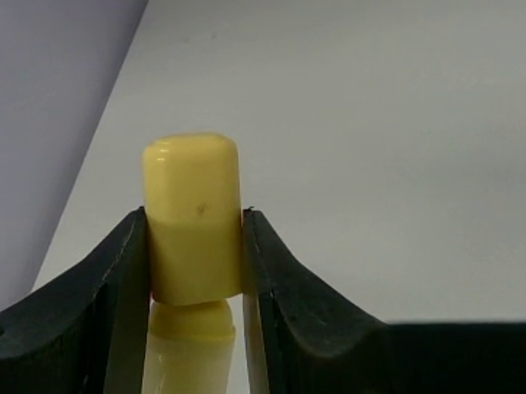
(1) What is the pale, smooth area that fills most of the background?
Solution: It looks like a plain, light grey flat surface.
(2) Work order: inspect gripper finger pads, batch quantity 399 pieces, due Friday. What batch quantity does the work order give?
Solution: 399 pieces
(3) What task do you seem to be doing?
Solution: Picking up or placing a yellow object
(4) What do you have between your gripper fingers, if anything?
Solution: A yellow block-like object
(5) Longest side of the item at (192, 198) — how long? Give it in m. Answer in a sentence.
Solution: Taking its longest dimension, the item at (192, 198) measures about 0.041 m.
